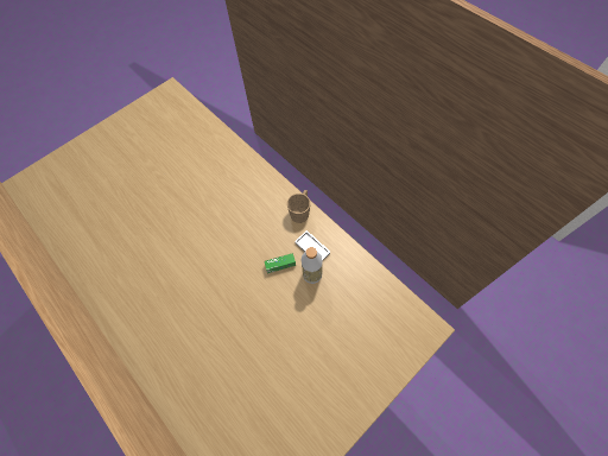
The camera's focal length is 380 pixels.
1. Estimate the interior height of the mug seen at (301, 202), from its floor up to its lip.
0.071 m
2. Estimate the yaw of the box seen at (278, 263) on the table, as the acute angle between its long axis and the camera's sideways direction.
16°
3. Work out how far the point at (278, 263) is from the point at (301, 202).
0.225 m
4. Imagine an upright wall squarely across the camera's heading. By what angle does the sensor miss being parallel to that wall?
64°
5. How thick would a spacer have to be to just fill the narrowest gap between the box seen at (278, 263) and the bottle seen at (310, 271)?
0.029 m
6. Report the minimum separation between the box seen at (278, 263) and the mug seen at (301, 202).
0.117 m
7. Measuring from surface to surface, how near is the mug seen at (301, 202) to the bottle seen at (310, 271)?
0.146 m
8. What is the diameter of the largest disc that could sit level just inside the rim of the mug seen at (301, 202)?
0.069 m
